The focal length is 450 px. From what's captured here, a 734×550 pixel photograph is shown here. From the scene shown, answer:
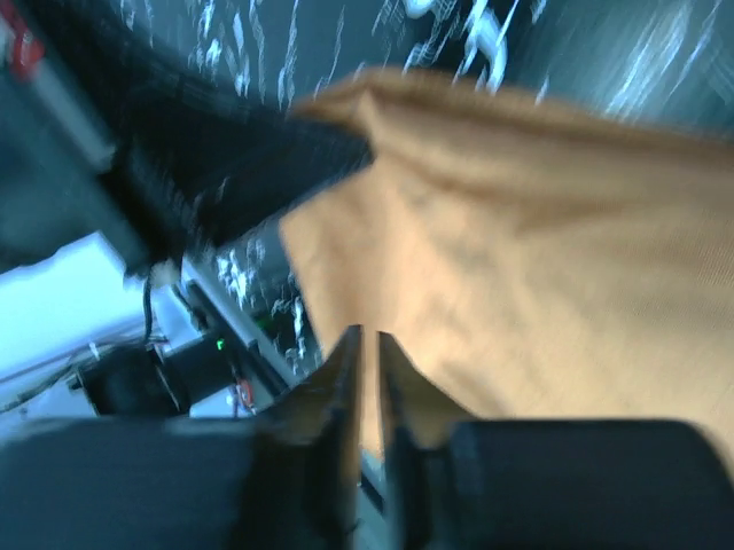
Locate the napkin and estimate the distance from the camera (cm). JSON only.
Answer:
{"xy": [516, 253], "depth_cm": 17.1}

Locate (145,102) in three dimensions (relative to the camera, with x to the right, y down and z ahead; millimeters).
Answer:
(-72, -56, 141)

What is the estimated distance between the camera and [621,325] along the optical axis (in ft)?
0.494

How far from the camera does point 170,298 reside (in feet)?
1.895

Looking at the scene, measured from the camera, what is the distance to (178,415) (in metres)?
0.426

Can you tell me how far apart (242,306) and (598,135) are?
363mm

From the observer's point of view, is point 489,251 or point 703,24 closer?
point 703,24

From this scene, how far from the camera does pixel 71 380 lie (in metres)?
0.383

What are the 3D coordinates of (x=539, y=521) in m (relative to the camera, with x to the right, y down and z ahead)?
(0.011, 0.016, 0.029)

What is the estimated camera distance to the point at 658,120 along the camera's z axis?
12.1cm

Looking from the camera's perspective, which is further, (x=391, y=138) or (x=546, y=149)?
(x=391, y=138)

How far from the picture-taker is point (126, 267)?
15.3cm

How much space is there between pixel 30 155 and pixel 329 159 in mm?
99

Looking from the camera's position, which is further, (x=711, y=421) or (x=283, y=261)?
(x=283, y=261)

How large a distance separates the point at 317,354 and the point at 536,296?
0.207m

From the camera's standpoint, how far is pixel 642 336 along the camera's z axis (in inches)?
5.76

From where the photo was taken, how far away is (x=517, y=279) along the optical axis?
0.175 m

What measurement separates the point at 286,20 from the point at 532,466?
0.816 ft
